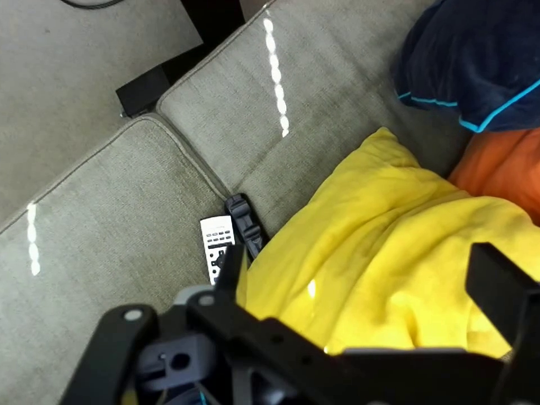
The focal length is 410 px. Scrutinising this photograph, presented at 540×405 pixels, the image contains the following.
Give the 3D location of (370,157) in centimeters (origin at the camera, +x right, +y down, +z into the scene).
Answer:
(15.0, -6.7, 61.1)

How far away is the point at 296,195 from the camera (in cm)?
69.9

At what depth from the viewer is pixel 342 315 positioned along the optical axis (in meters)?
0.471

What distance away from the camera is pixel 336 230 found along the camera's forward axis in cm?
55.7

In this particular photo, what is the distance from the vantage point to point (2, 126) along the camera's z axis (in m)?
1.217

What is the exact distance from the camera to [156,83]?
1043 mm

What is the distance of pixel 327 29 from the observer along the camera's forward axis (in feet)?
2.293

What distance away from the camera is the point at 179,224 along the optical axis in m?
0.703

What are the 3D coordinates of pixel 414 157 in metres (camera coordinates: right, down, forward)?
(0.223, -0.070, 0.631)

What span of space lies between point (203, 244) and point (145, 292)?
12.5 cm

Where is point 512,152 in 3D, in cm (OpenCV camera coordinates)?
(31.5, -6.5, 52.9)

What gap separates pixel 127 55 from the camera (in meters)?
1.180

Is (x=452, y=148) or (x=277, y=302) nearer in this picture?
(x=277, y=302)

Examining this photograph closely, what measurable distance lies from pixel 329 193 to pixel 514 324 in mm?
489

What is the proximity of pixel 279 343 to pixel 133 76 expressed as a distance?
122.3cm

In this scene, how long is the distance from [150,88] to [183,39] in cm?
21.9

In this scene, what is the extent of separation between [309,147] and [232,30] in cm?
35.0

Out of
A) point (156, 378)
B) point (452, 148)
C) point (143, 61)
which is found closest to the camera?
point (156, 378)

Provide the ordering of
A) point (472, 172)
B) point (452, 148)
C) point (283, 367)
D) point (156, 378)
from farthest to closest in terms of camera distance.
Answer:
point (452, 148) > point (472, 172) > point (156, 378) > point (283, 367)

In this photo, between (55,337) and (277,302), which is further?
(55,337)

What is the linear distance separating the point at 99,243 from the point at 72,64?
727mm

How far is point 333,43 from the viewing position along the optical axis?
0.697 metres

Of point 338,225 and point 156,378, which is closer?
point 156,378
